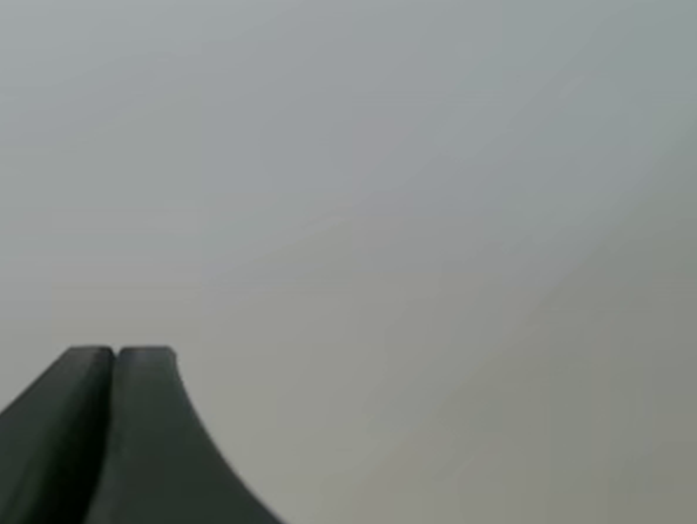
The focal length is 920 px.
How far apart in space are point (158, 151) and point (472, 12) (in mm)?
154

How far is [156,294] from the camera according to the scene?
43.1cm

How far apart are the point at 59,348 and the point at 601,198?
0.265 meters

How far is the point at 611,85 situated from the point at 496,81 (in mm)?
52

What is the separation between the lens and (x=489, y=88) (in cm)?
41.9

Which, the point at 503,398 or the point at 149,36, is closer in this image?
the point at 149,36

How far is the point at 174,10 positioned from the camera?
38.9cm

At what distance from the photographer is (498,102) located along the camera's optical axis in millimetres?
422

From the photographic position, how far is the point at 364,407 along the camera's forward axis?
460mm

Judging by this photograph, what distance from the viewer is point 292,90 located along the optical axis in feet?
1.338

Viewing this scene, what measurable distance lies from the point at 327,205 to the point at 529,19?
0.403 ft

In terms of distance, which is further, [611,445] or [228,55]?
[611,445]

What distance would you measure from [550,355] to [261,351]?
0.452 feet

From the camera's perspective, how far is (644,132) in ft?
1.423

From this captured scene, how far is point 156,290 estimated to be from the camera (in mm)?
430

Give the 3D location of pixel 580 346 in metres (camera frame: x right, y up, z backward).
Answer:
(0.109, -0.039, -0.462)

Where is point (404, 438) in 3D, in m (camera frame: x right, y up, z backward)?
(0.026, -0.085, -0.467)

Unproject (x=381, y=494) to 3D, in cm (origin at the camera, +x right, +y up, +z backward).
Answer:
(1.4, -11.4, -47.5)

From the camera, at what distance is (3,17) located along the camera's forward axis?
0.379 metres

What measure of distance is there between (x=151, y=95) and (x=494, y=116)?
6.13 inches
